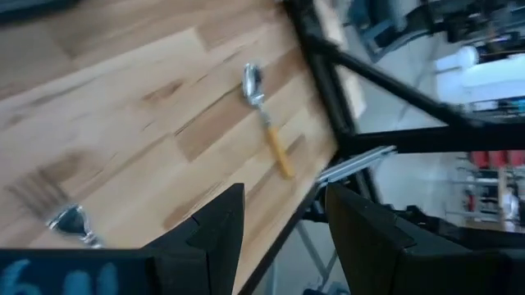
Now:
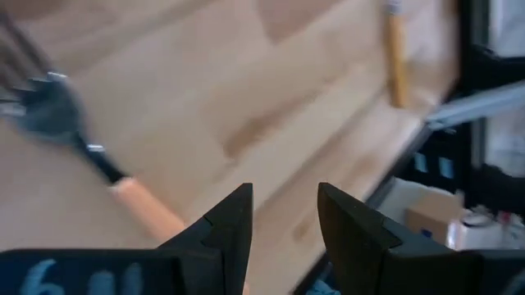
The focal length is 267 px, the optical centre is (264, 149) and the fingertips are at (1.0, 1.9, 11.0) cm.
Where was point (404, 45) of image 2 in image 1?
[281, 142]
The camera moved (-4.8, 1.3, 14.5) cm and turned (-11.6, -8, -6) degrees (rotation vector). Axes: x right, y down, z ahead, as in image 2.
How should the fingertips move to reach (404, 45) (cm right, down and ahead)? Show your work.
Match in image 1: (281, 142)
Lens distortion: small
Without the rotation = (281, 142) rotated by (11.6, 8, 6) degrees = (324, 90)
Parallax in x = 324 - 404 = -80 px
Pixels from centre = 324 - 264 = 60 px
Depth = (focal length * move right - pixels from centre * move ahead) / parallax = (267 * (-4.8) - 60 * 14.5) / (-80) = (-1281.6 - 870) / (-80) = -2151.6 / (-80) = 26.9 cm
Right of the camera ~ 14.3 cm
Down from the camera ~ -10.7 cm
From the fingertips = (right, down, depth) - fingertips = (14.3, -10.7, 26.9) - (1.0, 1.9, 11.0) = (13.3, -12.6, 15.9) cm
Between the fingers? no
